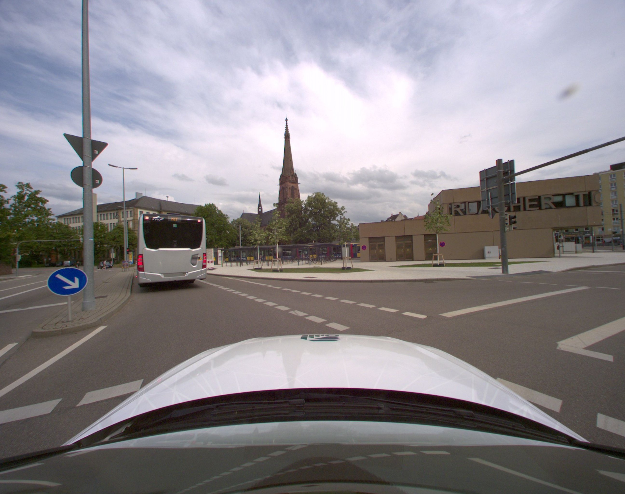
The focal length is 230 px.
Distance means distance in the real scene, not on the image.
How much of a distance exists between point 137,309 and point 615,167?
125m

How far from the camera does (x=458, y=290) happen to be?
7.86 m

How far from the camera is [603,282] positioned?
8.35 m

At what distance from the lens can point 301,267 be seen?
2665 cm

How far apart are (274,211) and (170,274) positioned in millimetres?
12274

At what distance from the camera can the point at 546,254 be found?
22527 mm

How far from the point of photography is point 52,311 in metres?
6.83

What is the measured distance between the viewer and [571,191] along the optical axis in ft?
72.2

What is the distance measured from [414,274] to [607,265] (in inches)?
520

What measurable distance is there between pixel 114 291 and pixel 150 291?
4.12 ft

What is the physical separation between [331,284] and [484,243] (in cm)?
2147

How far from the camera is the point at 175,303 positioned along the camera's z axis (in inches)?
281

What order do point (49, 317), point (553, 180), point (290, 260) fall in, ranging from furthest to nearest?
point (290, 260) > point (553, 180) > point (49, 317)

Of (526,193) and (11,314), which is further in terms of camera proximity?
(526,193)

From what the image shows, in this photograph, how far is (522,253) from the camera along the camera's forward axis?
23.1 m

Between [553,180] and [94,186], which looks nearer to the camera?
[94,186]

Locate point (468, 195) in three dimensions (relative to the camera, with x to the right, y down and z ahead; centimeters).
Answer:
(1586, -523, 2446)

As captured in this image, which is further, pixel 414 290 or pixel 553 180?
pixel 553 180

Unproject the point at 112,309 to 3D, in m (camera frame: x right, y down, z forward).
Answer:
(-4.98, 1.54, 5.69)

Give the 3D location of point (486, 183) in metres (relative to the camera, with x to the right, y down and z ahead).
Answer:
(10.04, -3.59, 13.80)

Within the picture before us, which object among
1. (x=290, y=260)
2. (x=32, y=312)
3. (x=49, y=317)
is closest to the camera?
(x=49, y=317)

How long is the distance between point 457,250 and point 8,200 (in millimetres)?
66723

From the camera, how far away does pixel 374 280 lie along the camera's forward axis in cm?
1124
